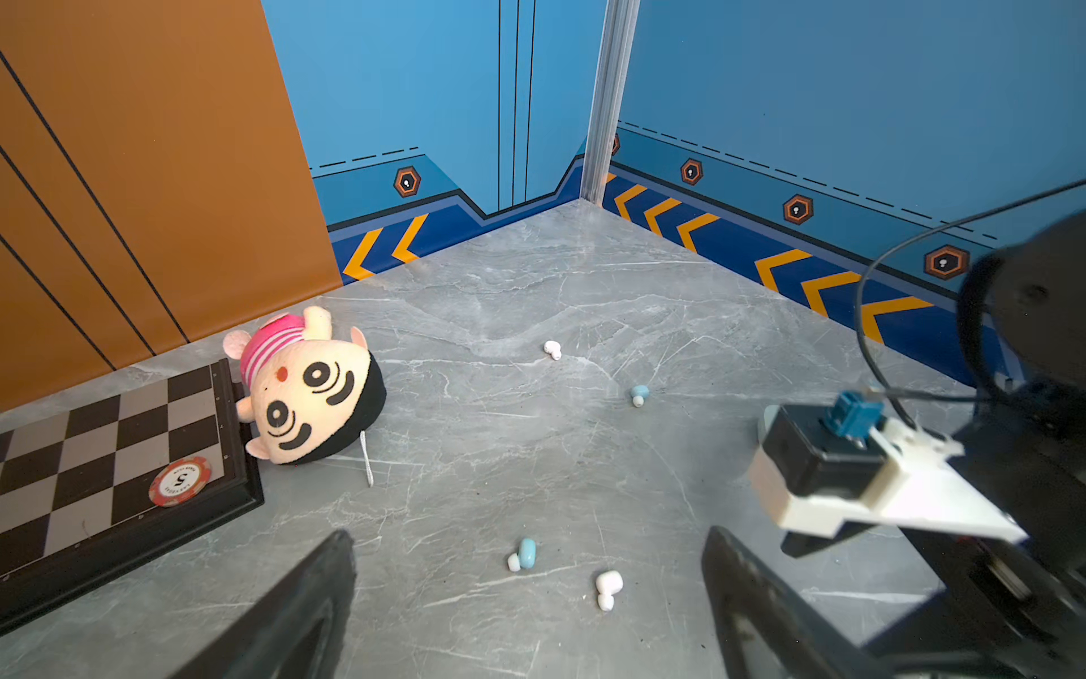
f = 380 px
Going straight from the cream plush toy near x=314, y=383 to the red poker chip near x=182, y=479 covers 12.1 cm.
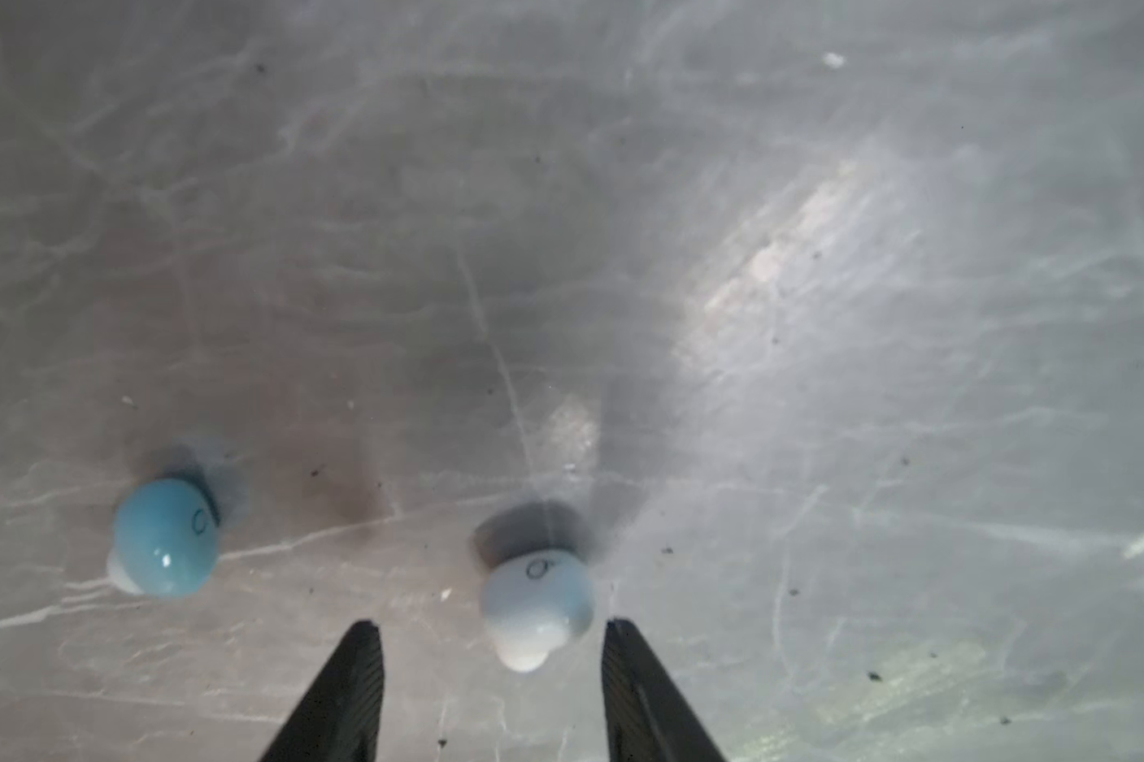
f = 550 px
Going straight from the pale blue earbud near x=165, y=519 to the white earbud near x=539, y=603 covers 6.7 cm.
